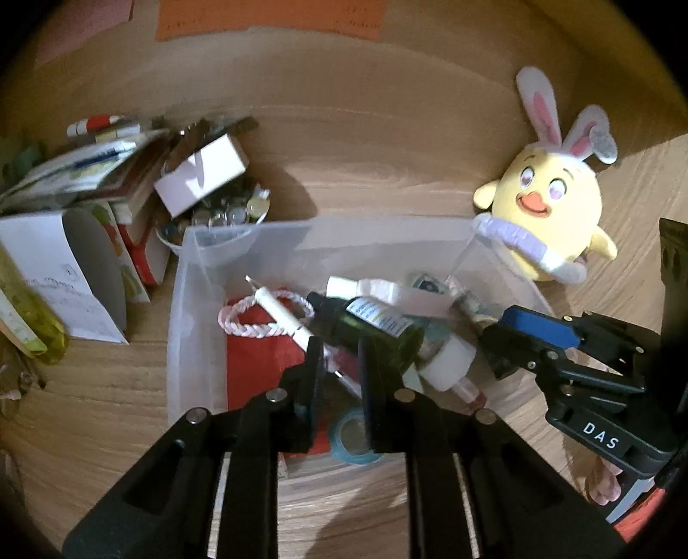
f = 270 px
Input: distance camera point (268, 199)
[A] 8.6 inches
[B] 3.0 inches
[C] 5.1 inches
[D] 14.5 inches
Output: A
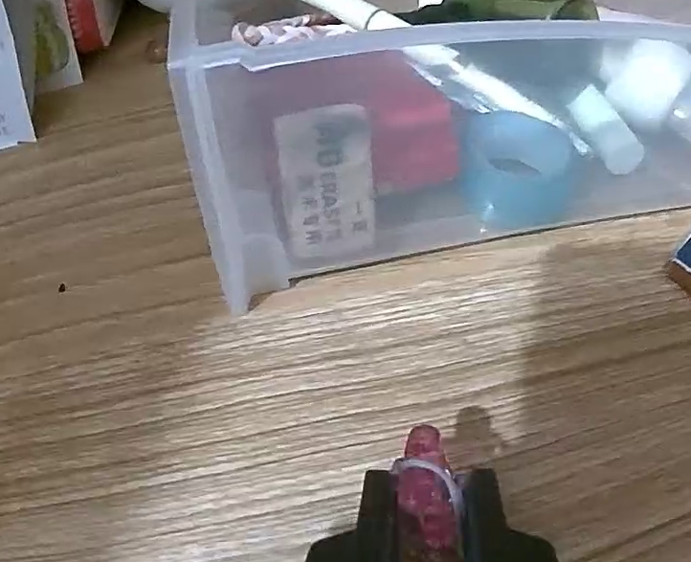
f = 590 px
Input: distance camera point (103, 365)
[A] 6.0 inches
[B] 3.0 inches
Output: A
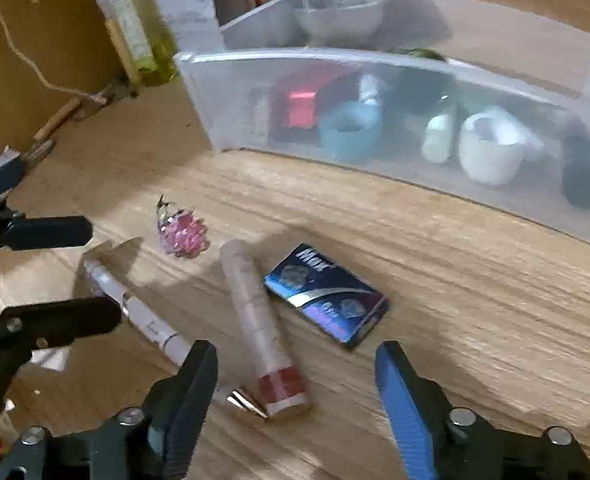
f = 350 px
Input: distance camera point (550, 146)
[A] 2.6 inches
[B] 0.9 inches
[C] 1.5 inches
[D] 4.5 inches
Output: D
